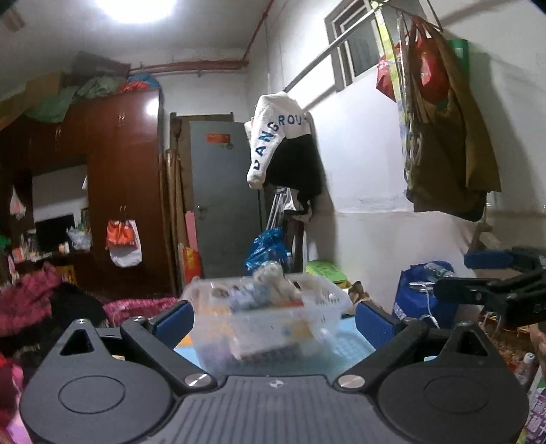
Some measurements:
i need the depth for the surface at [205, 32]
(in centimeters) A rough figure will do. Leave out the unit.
237

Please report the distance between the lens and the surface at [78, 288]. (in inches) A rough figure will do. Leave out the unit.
45

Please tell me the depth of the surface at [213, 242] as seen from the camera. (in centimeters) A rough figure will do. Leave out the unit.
280

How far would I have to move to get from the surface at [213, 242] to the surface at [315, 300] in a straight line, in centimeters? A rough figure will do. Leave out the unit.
240

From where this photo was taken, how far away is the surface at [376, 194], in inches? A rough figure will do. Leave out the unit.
44

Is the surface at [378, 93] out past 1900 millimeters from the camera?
No.

